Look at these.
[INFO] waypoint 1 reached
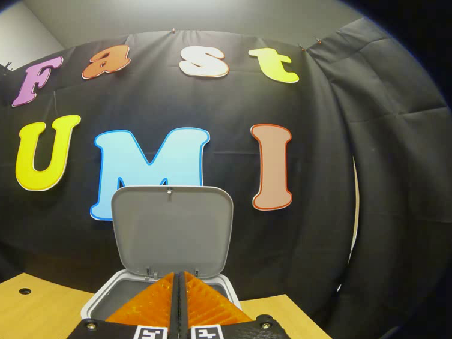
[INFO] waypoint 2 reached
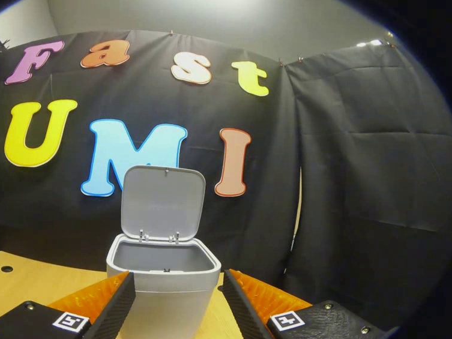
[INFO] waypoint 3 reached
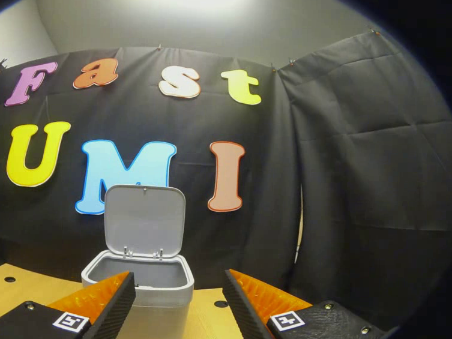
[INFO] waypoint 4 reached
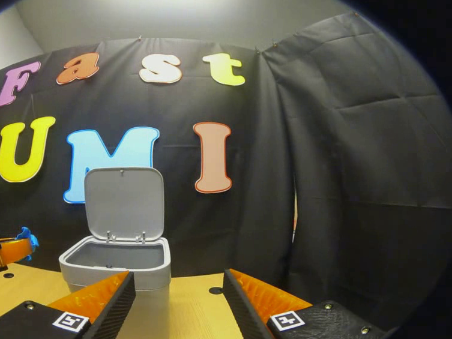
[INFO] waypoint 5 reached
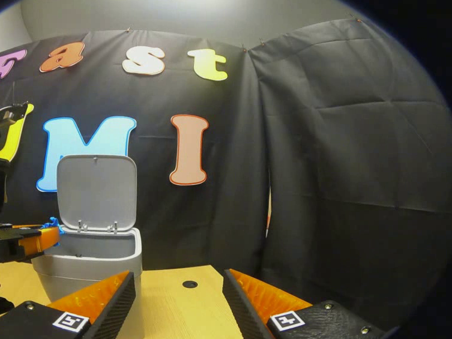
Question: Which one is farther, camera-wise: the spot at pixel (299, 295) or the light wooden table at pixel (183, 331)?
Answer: spot at pixel (299, 295)

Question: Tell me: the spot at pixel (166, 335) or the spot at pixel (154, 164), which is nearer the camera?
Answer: spot at pixel (166, 335)

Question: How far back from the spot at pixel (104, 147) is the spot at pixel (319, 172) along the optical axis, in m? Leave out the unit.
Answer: 0.116

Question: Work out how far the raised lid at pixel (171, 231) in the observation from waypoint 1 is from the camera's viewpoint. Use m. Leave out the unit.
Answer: 0.304

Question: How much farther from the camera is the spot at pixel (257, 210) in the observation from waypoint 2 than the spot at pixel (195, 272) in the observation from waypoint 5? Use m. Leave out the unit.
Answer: 0.176

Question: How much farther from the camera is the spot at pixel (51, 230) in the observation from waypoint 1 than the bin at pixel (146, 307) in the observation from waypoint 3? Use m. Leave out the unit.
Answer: 0.195

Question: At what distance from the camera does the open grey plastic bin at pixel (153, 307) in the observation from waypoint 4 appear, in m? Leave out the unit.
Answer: 0.239

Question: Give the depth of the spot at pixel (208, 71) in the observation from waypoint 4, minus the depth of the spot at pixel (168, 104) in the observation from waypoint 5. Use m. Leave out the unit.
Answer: 0.126

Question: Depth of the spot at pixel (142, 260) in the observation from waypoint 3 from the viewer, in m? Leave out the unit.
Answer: 0.395

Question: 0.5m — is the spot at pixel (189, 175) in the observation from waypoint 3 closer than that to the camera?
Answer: No.

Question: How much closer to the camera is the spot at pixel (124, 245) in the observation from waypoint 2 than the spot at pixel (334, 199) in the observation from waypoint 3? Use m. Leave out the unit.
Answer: 0.305

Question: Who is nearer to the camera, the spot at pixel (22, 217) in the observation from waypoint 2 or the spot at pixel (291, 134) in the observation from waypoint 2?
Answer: spot at pixel (22, 217) in the observation from waypoint 2

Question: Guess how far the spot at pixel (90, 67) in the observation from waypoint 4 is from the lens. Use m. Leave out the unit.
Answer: 0.620

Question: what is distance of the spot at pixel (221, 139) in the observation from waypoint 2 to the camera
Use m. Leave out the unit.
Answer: 0.777

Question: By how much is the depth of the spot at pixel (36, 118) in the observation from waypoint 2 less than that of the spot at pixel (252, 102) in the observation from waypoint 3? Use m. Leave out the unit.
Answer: 0.478

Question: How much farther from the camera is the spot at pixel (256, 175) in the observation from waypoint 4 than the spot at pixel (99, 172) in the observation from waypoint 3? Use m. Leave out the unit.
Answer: 0.264

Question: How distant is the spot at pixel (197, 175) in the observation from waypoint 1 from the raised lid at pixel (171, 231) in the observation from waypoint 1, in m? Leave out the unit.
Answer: 0.255

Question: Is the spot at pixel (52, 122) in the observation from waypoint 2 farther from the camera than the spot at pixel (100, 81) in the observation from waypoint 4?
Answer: No.

